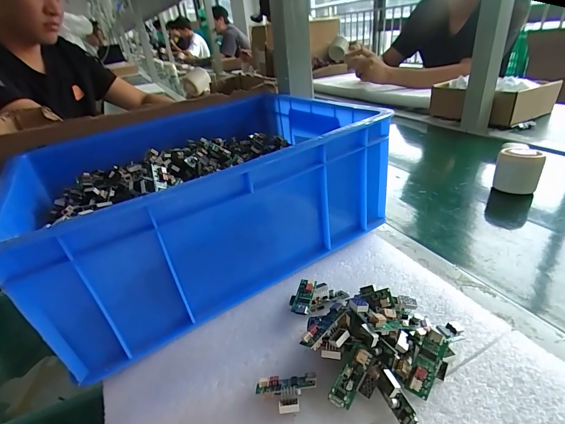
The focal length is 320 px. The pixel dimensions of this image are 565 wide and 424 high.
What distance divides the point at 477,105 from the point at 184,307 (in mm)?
726

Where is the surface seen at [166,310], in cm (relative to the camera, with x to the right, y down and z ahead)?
(-9.3, 8.0, 25.9)

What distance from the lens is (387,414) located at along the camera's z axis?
0.19 meters

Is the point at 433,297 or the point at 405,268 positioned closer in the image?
the point at 433,297

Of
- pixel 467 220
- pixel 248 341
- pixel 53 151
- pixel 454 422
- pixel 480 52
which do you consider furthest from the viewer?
pixel 480 52

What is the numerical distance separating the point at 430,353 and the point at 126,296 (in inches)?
8.34

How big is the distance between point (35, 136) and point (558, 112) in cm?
137.2

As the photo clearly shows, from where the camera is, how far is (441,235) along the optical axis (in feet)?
1.29

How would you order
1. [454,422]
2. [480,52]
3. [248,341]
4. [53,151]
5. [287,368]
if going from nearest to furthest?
[454,422]
[287,368]
[248,341]
[53,151]
[480,52]

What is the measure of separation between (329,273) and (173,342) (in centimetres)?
14.7

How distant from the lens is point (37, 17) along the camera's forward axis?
2.556ft

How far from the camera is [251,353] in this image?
23.8 centimetres

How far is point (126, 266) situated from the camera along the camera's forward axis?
224 mm

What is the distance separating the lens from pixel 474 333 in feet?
0.73

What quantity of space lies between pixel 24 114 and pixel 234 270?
1.678 feet

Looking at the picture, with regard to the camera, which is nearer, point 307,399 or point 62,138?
point 307,399

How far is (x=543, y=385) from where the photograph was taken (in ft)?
0.62

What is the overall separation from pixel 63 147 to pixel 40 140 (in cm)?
3.5

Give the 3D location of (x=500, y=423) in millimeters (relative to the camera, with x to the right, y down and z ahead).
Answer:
(122, 118, 175)

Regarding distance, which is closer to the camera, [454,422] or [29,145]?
[454,422]

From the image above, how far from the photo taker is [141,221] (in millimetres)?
212

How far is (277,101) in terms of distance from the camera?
18.62 inches

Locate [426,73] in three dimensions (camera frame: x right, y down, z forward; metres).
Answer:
(0.468, -0.448, 1.025)
